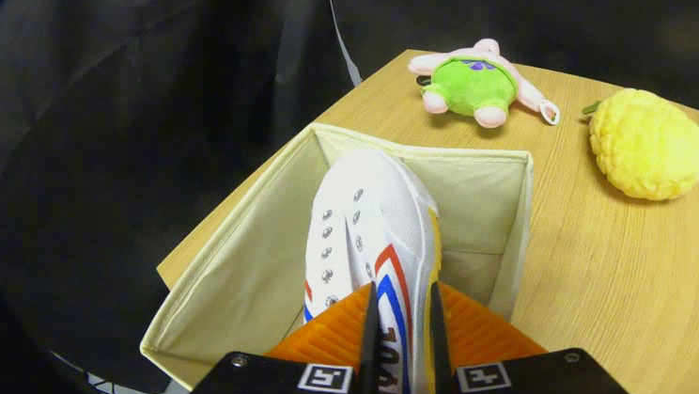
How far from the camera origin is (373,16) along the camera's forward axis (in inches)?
31.22

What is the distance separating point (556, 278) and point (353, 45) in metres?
1.00

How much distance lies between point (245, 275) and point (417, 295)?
15.1cm

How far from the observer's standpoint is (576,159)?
13.17 inches

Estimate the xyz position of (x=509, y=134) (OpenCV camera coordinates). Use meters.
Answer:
(0.236, -0.103, 0.405)

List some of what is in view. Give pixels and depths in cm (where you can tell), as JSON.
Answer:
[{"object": "yellow ball", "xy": [642, 145], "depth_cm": 21.4}, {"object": "open fabric storage box", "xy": [238, 262], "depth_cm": 22.0}, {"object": "white shoe", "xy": [370, 226]}, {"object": "green plush toy", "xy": [474, 84], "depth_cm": 37.1}]

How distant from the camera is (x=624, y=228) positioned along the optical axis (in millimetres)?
250

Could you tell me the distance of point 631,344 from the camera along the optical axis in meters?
0.17

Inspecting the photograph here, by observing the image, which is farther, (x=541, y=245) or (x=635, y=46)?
(x=635, y=46)

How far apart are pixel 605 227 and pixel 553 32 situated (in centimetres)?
54.1

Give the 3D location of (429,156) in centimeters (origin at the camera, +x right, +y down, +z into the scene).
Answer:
(5.3, -3.1, 19.9)

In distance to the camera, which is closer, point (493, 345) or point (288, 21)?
point (493, 345)

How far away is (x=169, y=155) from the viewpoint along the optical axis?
0.75m

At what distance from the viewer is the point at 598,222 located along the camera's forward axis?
0.27 metres

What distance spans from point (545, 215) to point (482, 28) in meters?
0.60

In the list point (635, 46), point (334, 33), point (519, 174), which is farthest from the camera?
point (334, 33)

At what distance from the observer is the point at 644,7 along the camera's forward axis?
0.870 feet

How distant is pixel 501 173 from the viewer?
184mm
